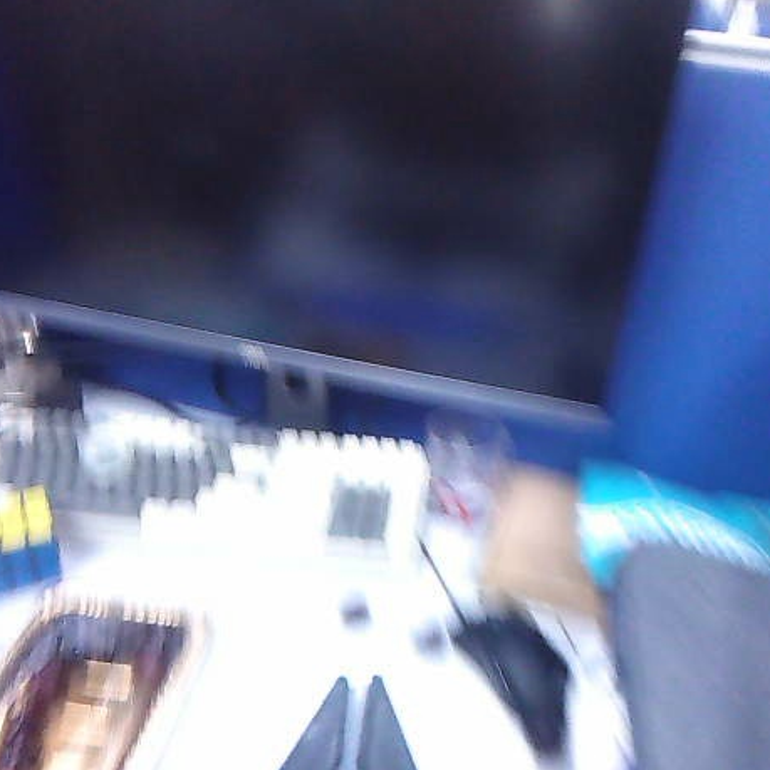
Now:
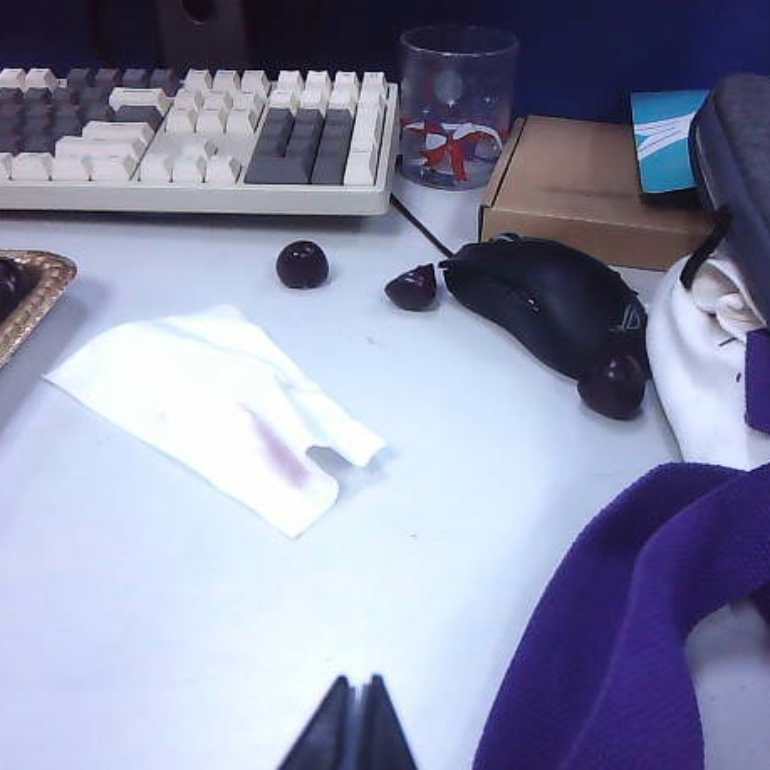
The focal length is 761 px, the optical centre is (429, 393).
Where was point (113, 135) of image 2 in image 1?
[234, 487]
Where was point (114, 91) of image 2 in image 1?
[234, 446]
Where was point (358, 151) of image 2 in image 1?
[395, 516]
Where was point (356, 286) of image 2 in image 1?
[392, 622]
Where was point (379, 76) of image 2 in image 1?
[414, 445]
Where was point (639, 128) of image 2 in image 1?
[583, 507]
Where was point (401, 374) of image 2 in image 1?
[416, 708]
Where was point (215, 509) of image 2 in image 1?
out of view
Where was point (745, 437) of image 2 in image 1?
out of view
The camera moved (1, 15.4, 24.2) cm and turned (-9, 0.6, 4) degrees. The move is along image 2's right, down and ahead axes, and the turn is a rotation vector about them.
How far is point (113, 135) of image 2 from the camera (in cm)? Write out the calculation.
Match in image 1: (234, 487)
Lens distortion: small
Without the rotation = (234, 487) rotated by (9, -0.6, -4) degrees = (230, 381)
Disparity in y = 381 - 135 = 246 px
Pixels from centre = 381 - 393 = -12 px
Depth = (focal length * move down - pixels from centre * move ahead) / disparity = (761 * 15.4 - (-12) * 24.2) / 246 = (11719.4 - (-290.4)) / 246 = 12009.8 / 246 = 48.8 cm
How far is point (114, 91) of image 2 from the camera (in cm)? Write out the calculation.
Match in image 1: (234, 446)
Lens distortion: small
Without the rotation = (234, 446) rotated by (9, -0.6, -4) degrees = (225, 340)
Disparity in y = 340 - 91 = 249 px
Pixels from centre = 340 - 393 = -53 px
Depth = (focal length * move down - pixels from centre * move ahead) / disparity = (761 * 15.4 - (-53) * 24.2) / 249 = (11719.4 - (-1282.6)) / 249 = 13002 / 249 = 52.2 cm
